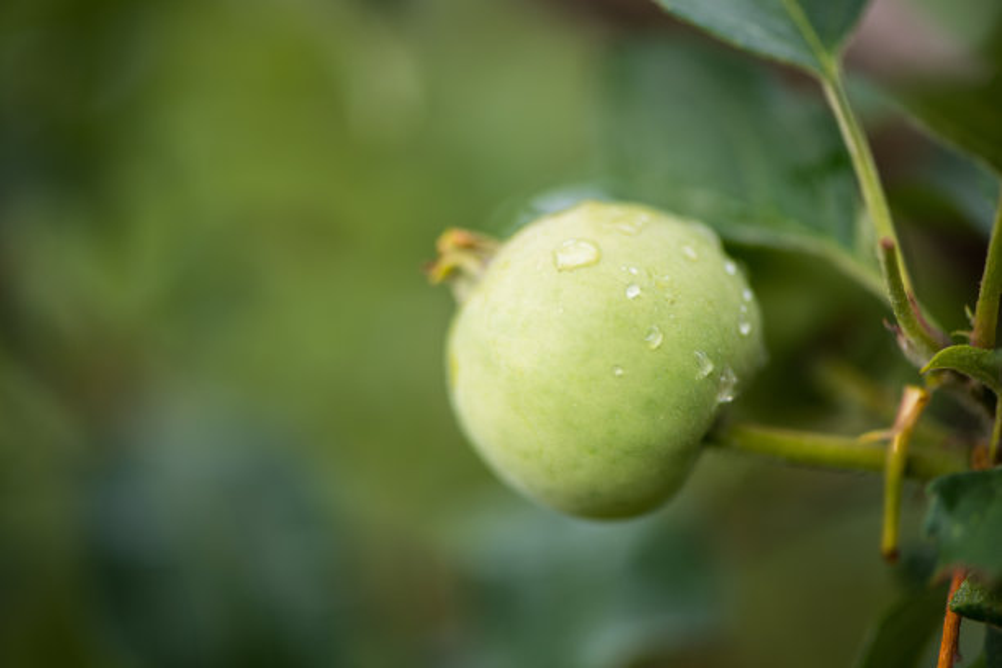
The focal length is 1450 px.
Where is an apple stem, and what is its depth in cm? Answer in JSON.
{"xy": [834, 451], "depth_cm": 14.4}
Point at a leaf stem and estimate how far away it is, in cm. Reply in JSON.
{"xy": [871, 192], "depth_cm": 14.2}
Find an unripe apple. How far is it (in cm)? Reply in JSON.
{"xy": [601, 356], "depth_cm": 13.8}
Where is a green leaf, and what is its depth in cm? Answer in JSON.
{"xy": [734, 151], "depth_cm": 18.2}
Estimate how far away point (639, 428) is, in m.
0.139
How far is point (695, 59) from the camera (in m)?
0.195
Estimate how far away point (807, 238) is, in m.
0.168
